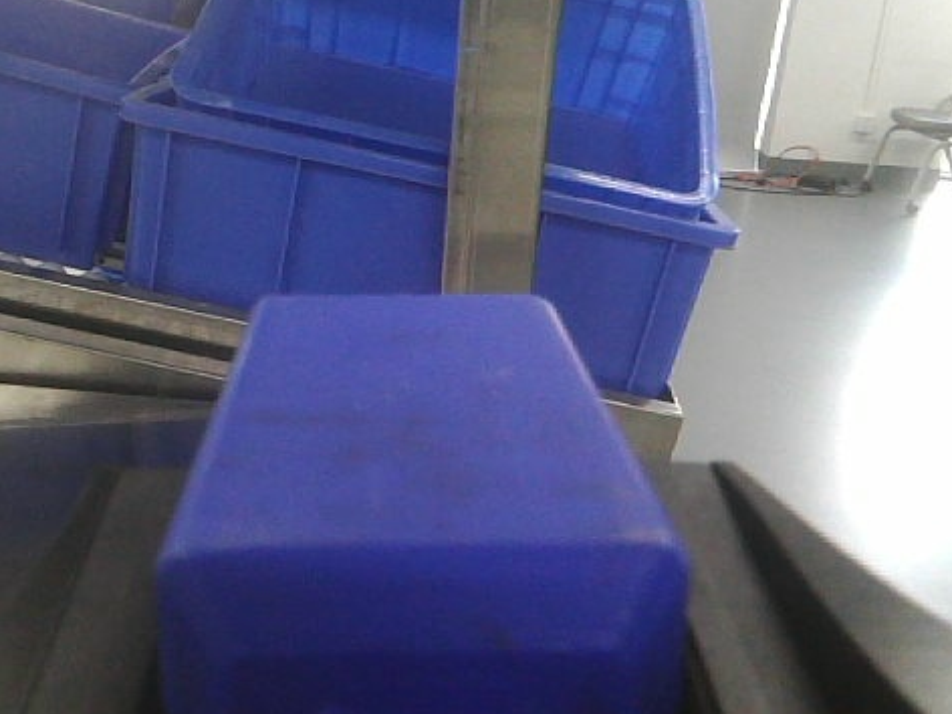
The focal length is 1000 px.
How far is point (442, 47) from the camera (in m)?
1.019
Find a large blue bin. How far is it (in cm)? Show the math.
Position in the image: (426, 567)
Edges: (168, 537), (676, 537)
Size in pixels = 676 - 168 = 508 px
True size ~ 3.7 cm
Distance from the camera = focal length * true size / size in pixels = 1000 * 3.7 / 508 = 7.3 cm
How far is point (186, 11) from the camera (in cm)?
138.4
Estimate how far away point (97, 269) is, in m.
0.848
